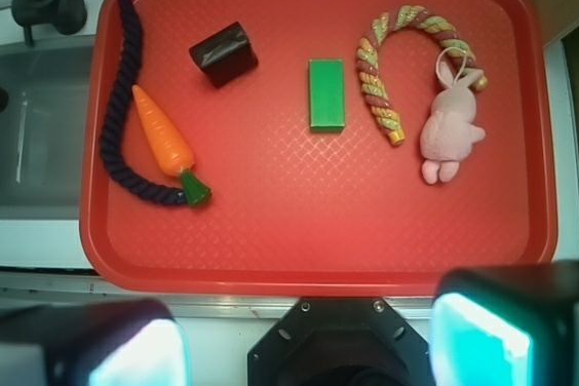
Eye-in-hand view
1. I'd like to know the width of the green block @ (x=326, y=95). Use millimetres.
29mm
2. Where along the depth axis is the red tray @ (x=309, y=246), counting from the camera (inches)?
11.3in
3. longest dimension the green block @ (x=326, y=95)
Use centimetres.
6.1cm
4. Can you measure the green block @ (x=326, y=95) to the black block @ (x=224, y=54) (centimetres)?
8.8cm
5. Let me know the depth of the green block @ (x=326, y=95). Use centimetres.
28.1cm
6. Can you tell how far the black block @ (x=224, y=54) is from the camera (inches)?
10.3in
